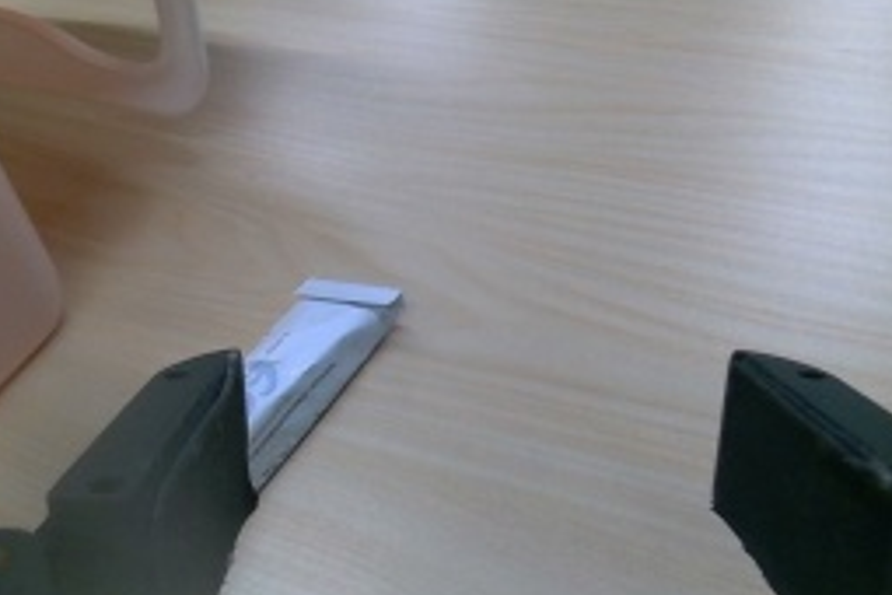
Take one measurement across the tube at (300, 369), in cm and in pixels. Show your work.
True span ≈ 2.6 cm
Edges: (262, 339), (335, 398)
Apparent span = √((335 − 262)² + (398 − 339)²) = 94 px
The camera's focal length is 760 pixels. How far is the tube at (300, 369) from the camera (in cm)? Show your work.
Distance from the camera = focal length × true span ÷ apparent span = 760 × 2.6 ÷ 94 = 21.0 cm
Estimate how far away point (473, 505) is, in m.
0.182
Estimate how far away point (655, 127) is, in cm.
27.0
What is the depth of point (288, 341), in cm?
20.5
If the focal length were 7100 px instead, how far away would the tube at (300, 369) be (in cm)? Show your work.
Distance from the camera = focal length × true span ÷ apparent span = 7100 × 2.6 ÷ 94 = 196.4 cm
